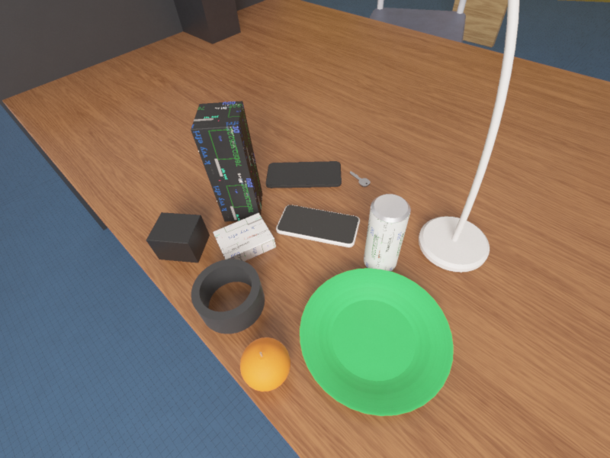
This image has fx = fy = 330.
Measured from the camera, the can at column 386, row 231 is 18 inches away.
Comparing the box at column 245, row 239 and the surface at column 272, row 175, the smaller distance from the camera belongs to the box at column 245, row 239.
The surface at column 150, row 68 lies at roughly 42 inches from the camera.
